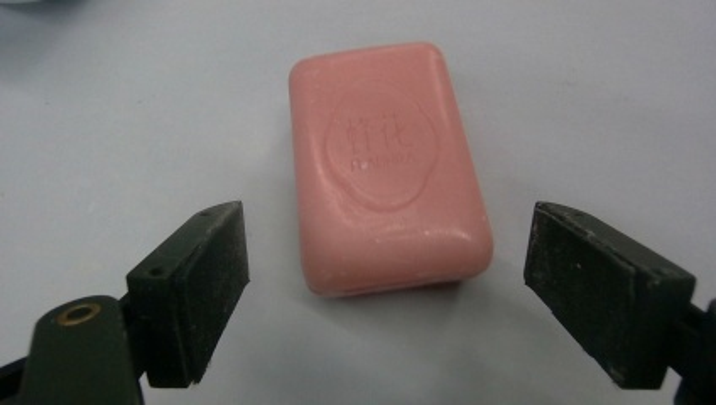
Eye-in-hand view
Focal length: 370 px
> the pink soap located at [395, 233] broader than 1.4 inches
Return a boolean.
true
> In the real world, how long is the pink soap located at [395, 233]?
2.9 inches
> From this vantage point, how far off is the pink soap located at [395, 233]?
3.8 inches
